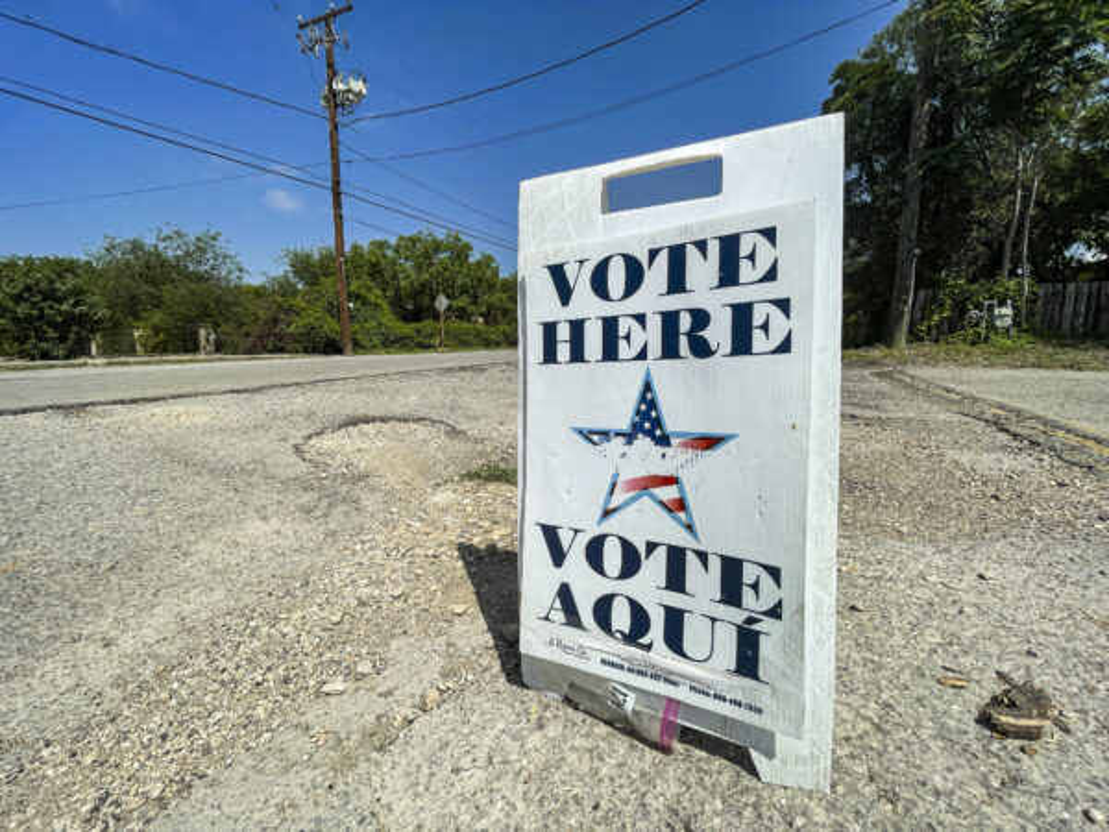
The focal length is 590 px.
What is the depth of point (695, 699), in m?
0.977
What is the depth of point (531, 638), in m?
1.142
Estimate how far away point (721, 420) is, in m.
0.942
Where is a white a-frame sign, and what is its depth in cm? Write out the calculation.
Location: (686, 444)
Edge pixels: (686, 150), (686, 721)
Apparent size = 721 - 150 = 571 px
Physical size ≈ 95.0 cm
Depth = focal length × physical size / apparent size = 590 × 95.0 / 571 = 98.2 cm
